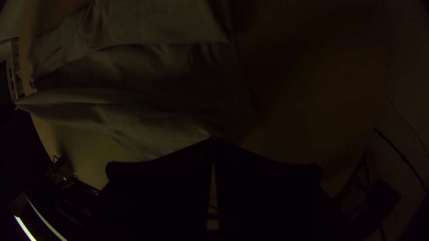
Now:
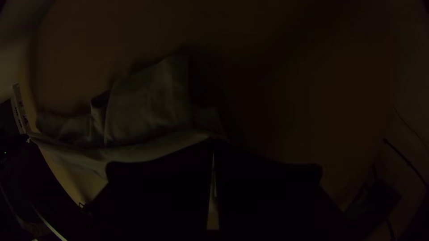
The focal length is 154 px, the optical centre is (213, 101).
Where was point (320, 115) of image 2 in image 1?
[316, 7]
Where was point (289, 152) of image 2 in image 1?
[292, 39]
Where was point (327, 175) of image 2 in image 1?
[336, 98]
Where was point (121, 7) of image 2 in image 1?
out of view
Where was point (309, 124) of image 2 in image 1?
[308, 12]
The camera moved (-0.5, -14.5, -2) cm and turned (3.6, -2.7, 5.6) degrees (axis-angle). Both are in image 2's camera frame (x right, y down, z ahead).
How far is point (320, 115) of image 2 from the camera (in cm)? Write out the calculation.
Same point in image 1: (316, 7)
Lens distortion: too large to triangulate
Depth by eye ≈ 16.0 cm
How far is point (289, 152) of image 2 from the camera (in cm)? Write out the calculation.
Same point in image 1: (292, 39)
Lens distortion: too large to triangulate
Depth by eye ≈ 18.1 cm
